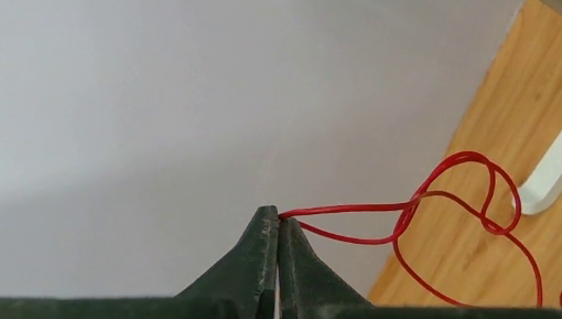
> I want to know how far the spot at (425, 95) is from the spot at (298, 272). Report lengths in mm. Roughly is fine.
From the spot at (425, 95) to the spot at (298, 272) it is 571 mm.
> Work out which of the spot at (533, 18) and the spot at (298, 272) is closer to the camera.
When the spot at (533, 18) and the spot at (298, 272) are compared by distance to the camera, the closer is the spot at (298, 272).
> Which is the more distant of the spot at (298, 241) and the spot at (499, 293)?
Given the spot at (298, 241) and the spot at (499, 293), the farther one from the lens is the spot at (499, 293).
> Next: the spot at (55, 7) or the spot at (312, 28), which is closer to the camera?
Comparing the spot at (55, 7) with the spot at (312, 28), the nearer to the camera is the spot at (55, 7).
